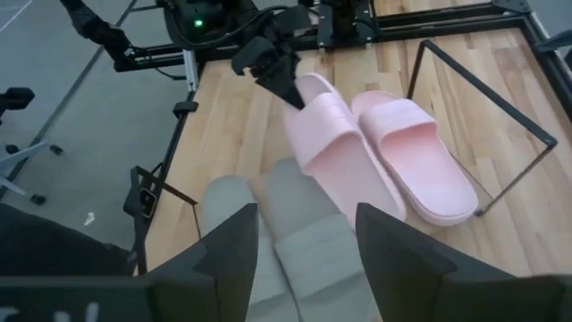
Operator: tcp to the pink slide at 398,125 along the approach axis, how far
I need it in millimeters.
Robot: 319 millimeters
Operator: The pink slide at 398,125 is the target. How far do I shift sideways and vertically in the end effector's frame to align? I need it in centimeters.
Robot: Right: 16 centimeters / down: 4 centimeters
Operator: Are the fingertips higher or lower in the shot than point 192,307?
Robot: Higher
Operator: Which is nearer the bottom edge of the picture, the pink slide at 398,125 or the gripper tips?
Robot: The gripper tips
